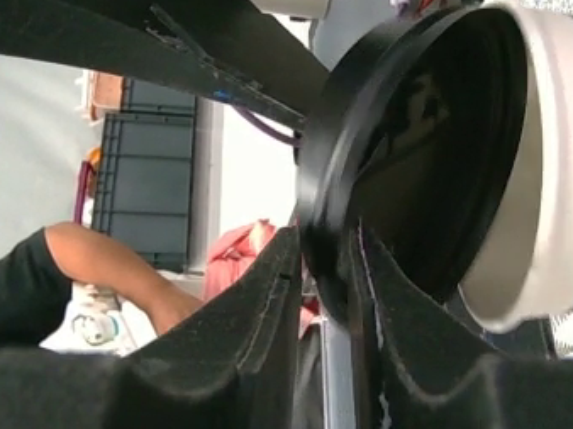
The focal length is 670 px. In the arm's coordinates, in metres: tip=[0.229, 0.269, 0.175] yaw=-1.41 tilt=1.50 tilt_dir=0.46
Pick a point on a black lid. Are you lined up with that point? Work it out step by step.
Black lid: pixel (416, 122)
Going straight down, the gripper lands at: (501, 248)
Gap right in the picture ≈ 0.008 m (measured parallel to the ground, though from here the point appears left of the landing spot)
Gap up in the picture ≈ 0.026 m
Picture right, in the arm's axes = (cos(yaw), sin(yaw)) = (cos(-1.41), sin(-1.41)) = (0.160, -0.987)
Picture up, in the arm's axes = (-sin(yaw), cos(yaw)) = (0.987, 0.160)
Move = gap right × picture right + gap up × picture up = 0.008 × (0.160, -0.987) + 0.026 × (0.987, 0.160) = (0.027, -0.004) m
Target = tip + move = (0.229, 0.269) + (0.027, -0.004) = (0.256, 0.265) m
Distance to move = √(0.027² + (-0.004)²) = 0.027 m
Lined up (within 0.02 m)? 0.027 ≥ 0.02, so no
